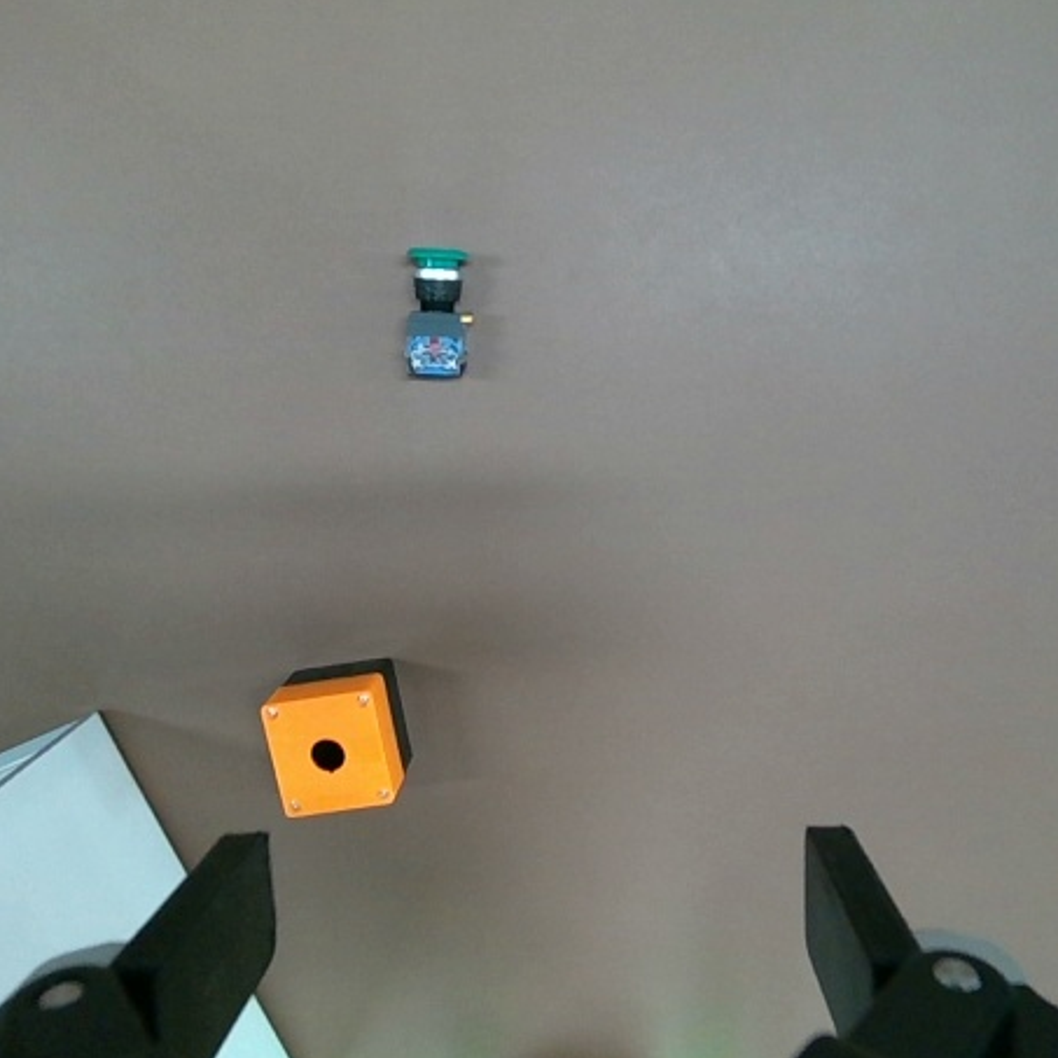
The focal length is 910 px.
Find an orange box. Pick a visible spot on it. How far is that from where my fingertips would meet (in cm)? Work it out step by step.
Where the fingertips would meet: at (539, 842), depth: about 16.4 cm
Orange box: at (337, 725), depth: about 57.3 cm
Forward = object depth - fingertip depth = 57.3 - 16.4 = 40.9 cm
Right of the fingertips: about -15.5 cm
Down from the fingertips: about 7.5 cm
Distance = sqrt(forward^2 + right^2 + down^2) = sqrt(40.9^2 + (-15.5)^2 + 7.5^2) = 44.4 cm
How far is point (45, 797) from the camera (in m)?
0.55
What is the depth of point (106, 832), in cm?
58.8
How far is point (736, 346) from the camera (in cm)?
58.9
